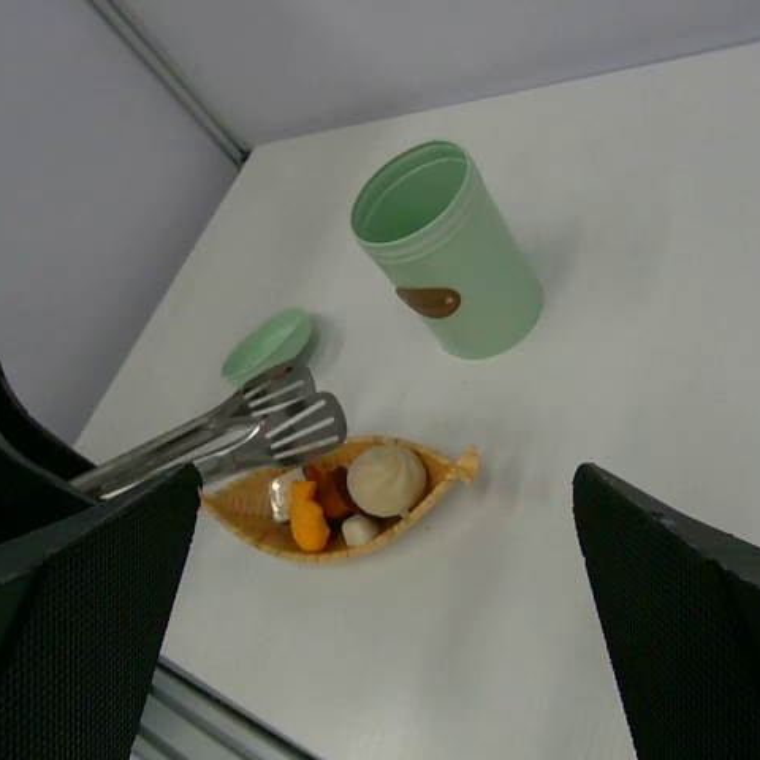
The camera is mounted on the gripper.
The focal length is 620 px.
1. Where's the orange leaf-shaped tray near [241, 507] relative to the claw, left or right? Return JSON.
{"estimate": "left"}
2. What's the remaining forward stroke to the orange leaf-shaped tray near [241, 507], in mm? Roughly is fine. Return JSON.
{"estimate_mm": 196}
